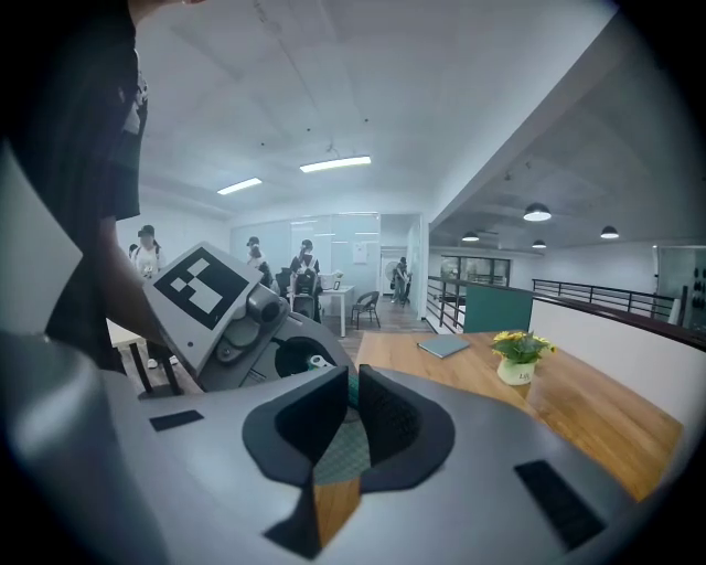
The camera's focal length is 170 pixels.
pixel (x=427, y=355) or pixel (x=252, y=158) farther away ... pixel (x=252, y=158)
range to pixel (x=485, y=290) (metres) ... 1.13
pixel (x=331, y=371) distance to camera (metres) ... 0.10
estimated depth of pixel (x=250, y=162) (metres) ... 2.53
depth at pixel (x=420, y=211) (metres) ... 3.37
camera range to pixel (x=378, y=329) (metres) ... 3.12
